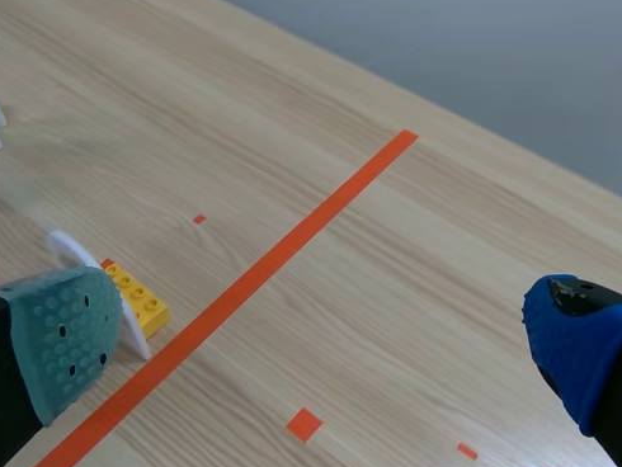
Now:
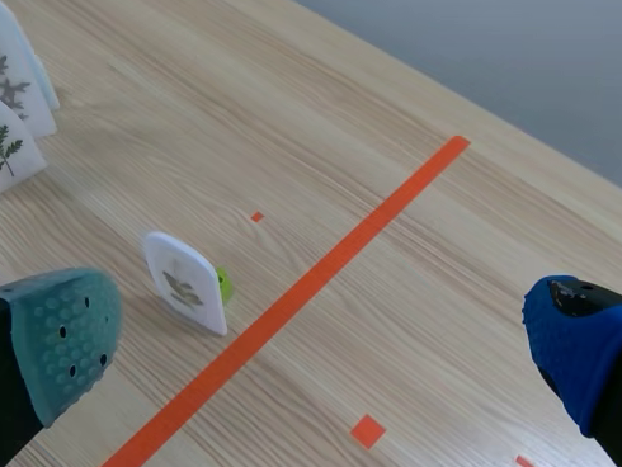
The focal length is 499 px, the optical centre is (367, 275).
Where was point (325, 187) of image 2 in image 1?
[269, 187]
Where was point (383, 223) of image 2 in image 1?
[327, 219]
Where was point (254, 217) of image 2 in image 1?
[196, 219]
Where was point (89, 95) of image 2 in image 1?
[37, 111]
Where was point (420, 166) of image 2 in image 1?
[367, 162]
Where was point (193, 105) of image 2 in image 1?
[140, 115]
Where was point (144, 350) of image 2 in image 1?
hidden
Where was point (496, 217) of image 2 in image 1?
[443, 207]
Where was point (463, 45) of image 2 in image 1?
[429, 47]
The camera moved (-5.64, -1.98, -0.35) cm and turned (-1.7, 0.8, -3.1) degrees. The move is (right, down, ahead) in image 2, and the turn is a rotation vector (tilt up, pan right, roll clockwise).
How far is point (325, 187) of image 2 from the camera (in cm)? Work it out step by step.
Same point in image 1: (269, 187)
Lens distortion: small
Corrected for the turn = (269, 187) rotated by (1.7, -0.8, 3.1) degrees = (267, 166)
Parallax in x = 267 − 325 = -58 px
Pixels from centre = 267 − 367 = -100 px
Depth = (focal length × move right − pixels from centre × move ahead) ÷ parallax = (499 × (-5.64) − (-100) × (-0.35)) ÷ (-58) = (-2814.36 − 35) ÷ (-58) = -2849.36 ÷ (-58) = 49.1 cm
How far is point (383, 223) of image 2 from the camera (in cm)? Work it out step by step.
Same point in image 1: (327, 219)
Lens distortion: small
Corrected for the turn = (327, 219) rotated by (1.7, -0.8, 3.1) degrees = (323, 202)
Parallax in x = 323 − 383 = -60 px
Pixels from centre = 323 − 367 = -44 px
Depth = (focal length × move right − pixels from centre × move ahead) ÷ parallax = (499 × (-5.64) − (-44) × (-0.35)) ÷ (-60) = (-2814.36 − 15.4) ÷ (-60) = -2829.76 ÷ (-60) = 47.2 cm
